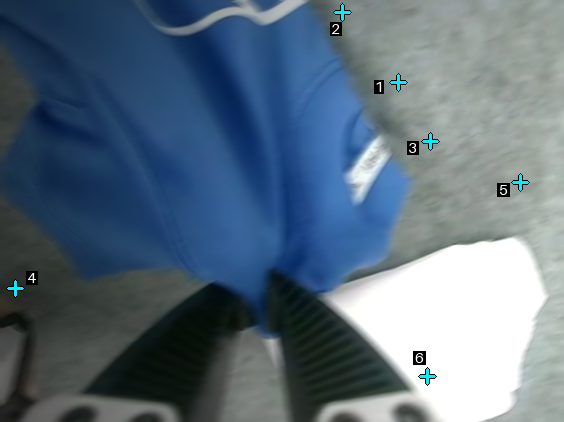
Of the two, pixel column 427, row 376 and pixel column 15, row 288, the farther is pixel column 427, row 376.
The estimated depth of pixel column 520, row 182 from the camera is 258 millimeters.
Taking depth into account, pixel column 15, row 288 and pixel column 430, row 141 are 262 millimeters apart.
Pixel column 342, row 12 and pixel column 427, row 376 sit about 247 millimeters from each other.
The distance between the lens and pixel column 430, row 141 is 240 millimeters.
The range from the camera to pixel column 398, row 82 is 225 millimeters.
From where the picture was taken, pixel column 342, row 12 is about 209 millimeters away.
